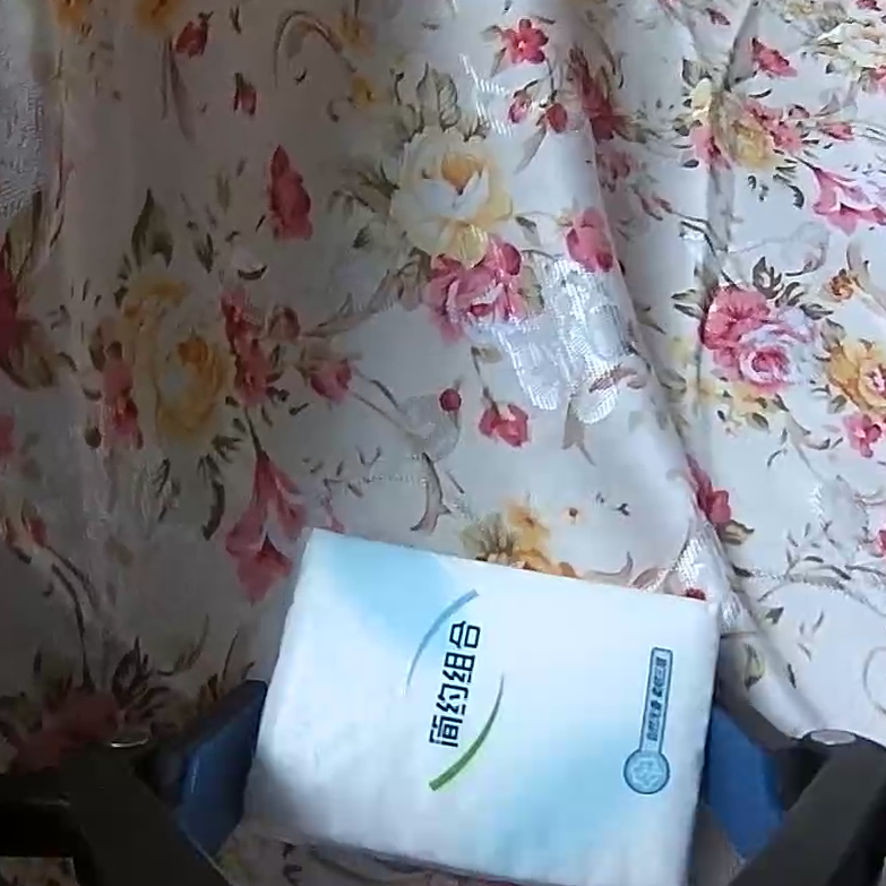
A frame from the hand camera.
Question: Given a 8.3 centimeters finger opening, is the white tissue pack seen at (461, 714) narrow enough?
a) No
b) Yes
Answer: b

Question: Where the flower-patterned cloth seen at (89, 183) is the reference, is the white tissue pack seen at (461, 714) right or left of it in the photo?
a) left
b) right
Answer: b

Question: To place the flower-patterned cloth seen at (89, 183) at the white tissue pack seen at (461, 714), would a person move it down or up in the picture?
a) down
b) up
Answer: a

